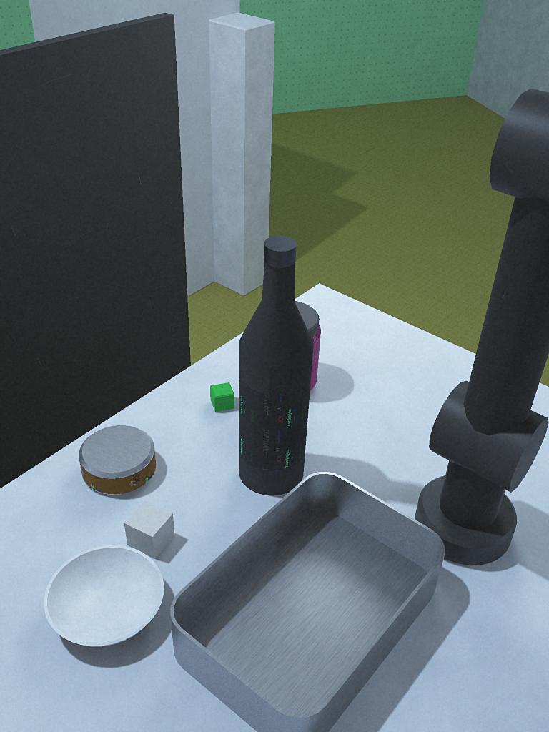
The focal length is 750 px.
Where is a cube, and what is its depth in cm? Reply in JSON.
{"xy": [222, 397], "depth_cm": 94.8}
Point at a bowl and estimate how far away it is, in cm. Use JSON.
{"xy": [104, 595], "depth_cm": 73.7}
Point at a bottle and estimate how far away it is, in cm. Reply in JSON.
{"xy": [274, 380], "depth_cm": 74.9}
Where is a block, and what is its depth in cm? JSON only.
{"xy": [149, 529], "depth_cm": 76.3}
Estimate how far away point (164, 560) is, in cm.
77.7
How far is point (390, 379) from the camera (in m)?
1.025
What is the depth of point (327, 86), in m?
4.127
